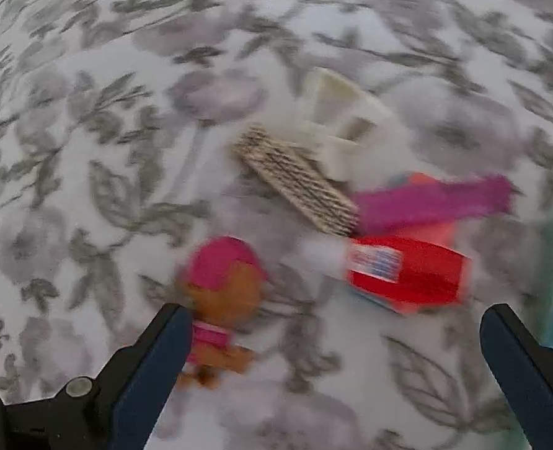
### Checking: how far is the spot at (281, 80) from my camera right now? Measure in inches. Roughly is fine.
9 in

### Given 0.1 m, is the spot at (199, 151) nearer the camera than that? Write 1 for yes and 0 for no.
0

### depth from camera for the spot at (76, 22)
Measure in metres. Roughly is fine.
0.29 m

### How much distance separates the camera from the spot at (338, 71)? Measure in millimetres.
225 mm

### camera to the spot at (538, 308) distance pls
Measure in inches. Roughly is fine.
7 in

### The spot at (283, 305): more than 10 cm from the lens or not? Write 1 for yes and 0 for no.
1

